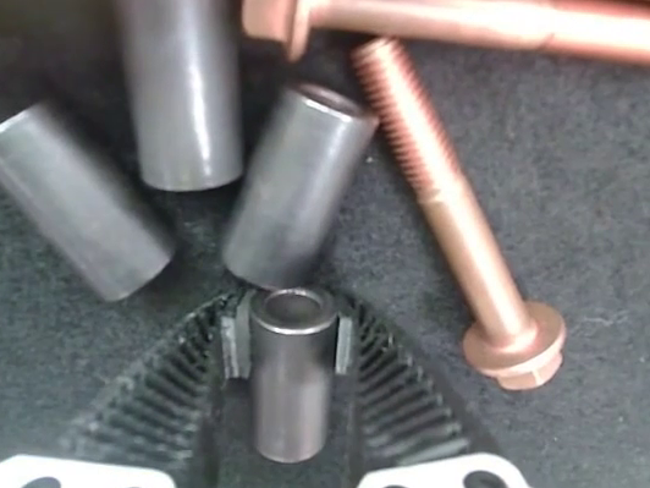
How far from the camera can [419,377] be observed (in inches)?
4.00

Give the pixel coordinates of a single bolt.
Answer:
[447, 224]

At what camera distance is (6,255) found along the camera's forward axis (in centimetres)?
13.1

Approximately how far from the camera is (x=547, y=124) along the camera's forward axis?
0.118 m

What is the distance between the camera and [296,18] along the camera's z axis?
0.310 feet

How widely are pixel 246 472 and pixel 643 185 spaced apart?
131 mm

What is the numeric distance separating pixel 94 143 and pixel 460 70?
0.077 metres

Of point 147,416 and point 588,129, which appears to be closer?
point 147,416

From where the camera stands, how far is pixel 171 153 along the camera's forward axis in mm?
103

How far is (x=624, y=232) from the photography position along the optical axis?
13.0 centimetres

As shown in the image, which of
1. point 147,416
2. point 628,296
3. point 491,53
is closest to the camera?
point 147,416

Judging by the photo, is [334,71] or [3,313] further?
[3,313]

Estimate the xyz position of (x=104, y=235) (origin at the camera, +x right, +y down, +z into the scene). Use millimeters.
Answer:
(-47, -2, 115)

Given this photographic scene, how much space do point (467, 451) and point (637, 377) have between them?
88 millimetres

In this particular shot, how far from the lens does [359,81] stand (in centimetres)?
11.3

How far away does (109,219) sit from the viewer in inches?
4.51

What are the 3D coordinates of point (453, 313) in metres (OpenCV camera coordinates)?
(0.033, 0.018, 0.143)

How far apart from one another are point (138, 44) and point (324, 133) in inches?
1.45
